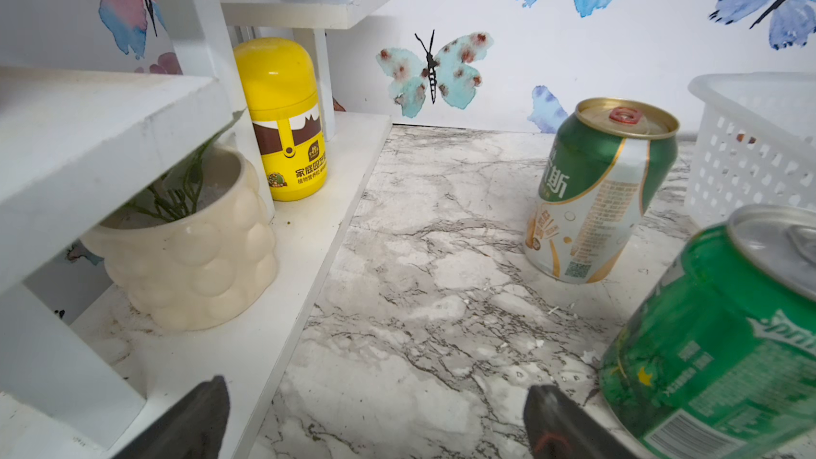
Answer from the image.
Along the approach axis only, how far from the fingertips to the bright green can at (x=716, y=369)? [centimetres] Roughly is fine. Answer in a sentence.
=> In the gripper's forward direction, the gap from the tips to the bright green can at (x=716, y=369) measures 2 centimetres.
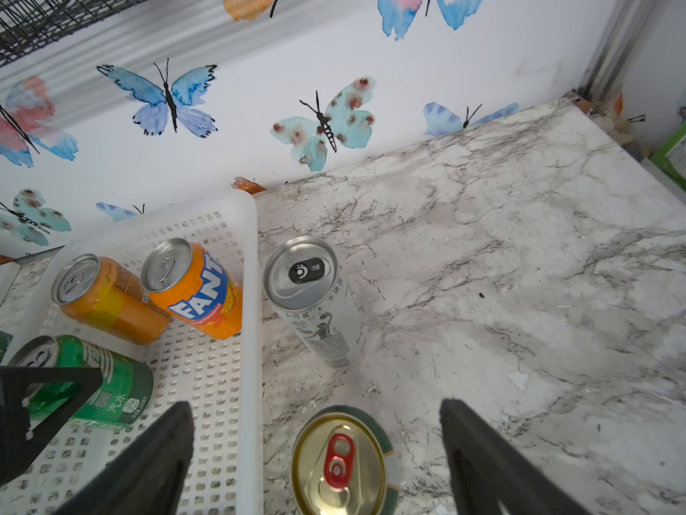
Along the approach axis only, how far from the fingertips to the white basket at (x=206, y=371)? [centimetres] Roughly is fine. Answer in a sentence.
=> In the gripper's forward direction, the gap from the tips to the white basket measures 18 centimetres.
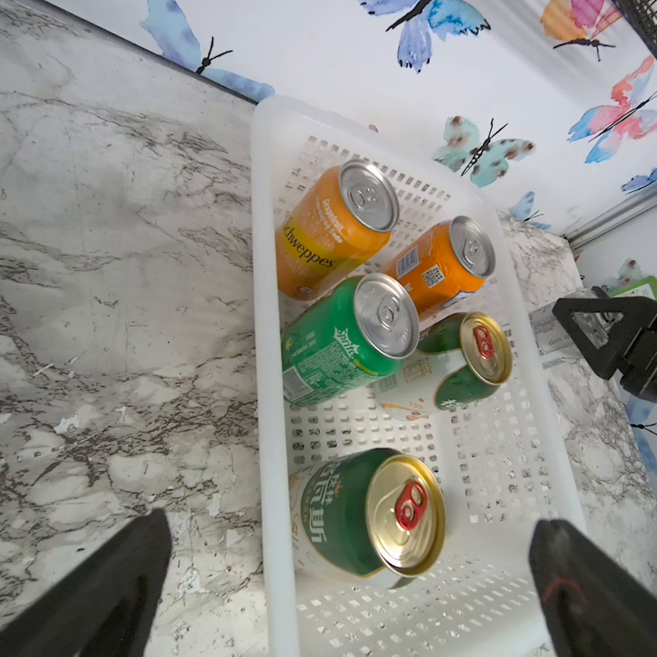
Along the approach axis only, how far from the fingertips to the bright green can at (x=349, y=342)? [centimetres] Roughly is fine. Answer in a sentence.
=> In the gripper's forward direction, the gap from the tips to the bright green can at (x=349, y=342) measures 14 centimetres.
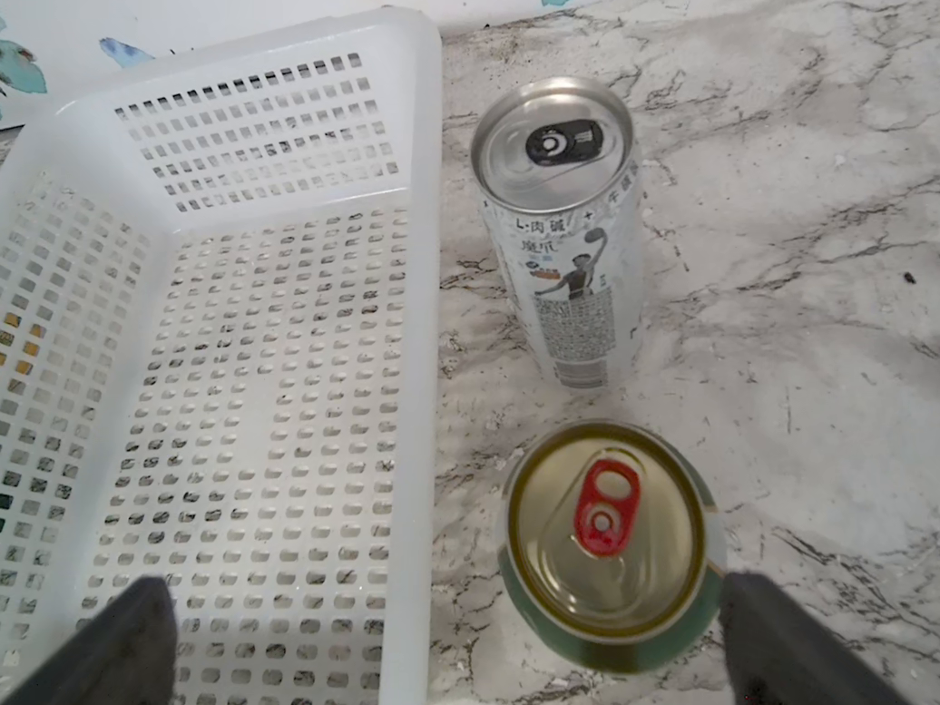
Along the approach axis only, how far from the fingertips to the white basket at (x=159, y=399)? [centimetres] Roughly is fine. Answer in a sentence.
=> In the gripper's forward direction, the gap from the tips to the white basket measures 23 centimetres.
